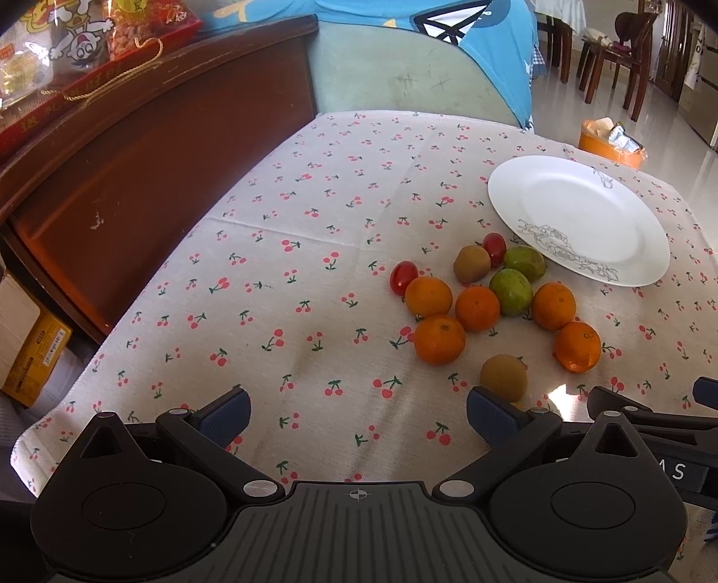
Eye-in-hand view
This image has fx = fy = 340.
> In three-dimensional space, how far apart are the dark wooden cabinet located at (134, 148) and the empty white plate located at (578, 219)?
42.0 centimeters.
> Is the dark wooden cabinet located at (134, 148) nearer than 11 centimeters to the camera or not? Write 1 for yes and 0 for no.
0
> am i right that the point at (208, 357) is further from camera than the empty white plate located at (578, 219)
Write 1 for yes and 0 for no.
0
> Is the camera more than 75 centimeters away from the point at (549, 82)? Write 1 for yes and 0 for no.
1
